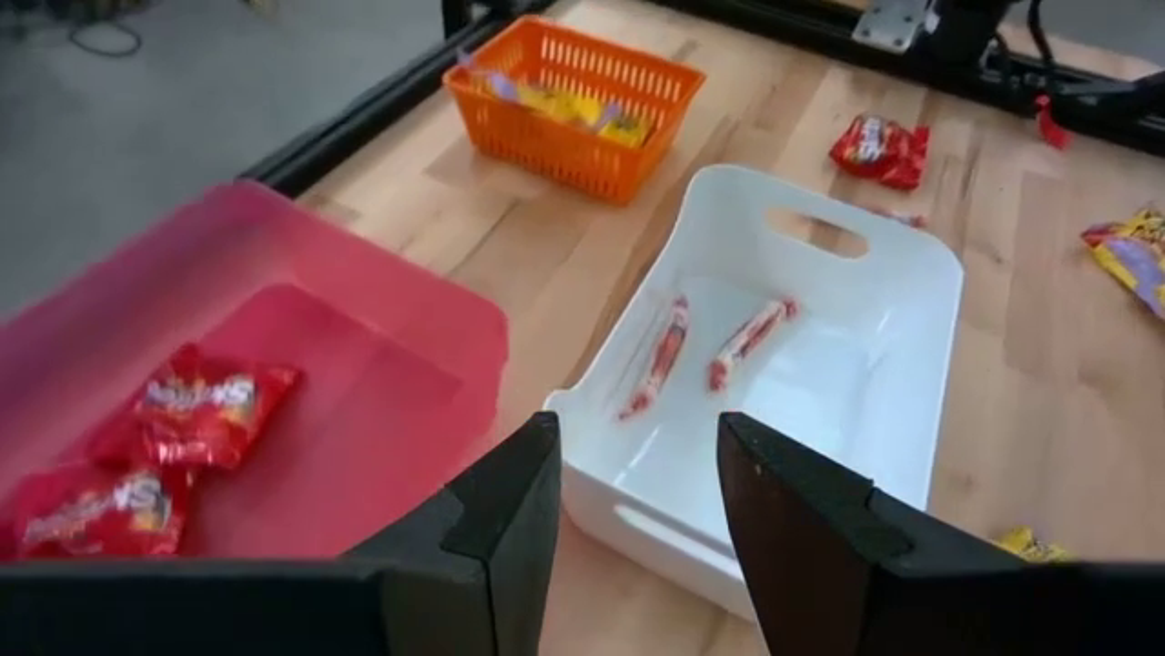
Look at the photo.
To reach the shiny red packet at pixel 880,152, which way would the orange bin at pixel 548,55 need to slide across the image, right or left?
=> Right
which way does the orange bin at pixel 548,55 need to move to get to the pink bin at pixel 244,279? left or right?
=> Left
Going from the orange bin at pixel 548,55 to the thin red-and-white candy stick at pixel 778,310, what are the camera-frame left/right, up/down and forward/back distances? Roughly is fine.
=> Right 14 centimeters, down 20 centimeters, back 12 centimeters
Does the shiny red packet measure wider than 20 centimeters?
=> No
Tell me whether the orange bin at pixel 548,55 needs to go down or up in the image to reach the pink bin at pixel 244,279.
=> Down
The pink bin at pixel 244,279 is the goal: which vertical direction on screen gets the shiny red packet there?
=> Down
